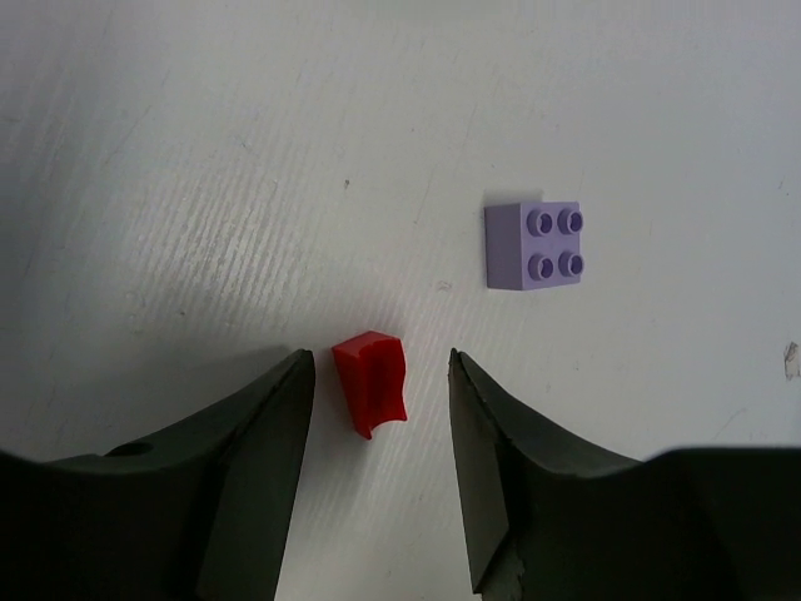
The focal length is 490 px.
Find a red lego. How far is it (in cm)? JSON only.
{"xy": [371, 363], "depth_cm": 15.2}
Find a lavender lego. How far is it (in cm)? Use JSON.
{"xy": [532, 237], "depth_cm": 17.6}
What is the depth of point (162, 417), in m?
0.134
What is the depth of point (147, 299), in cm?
13.0
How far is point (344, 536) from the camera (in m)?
0.168
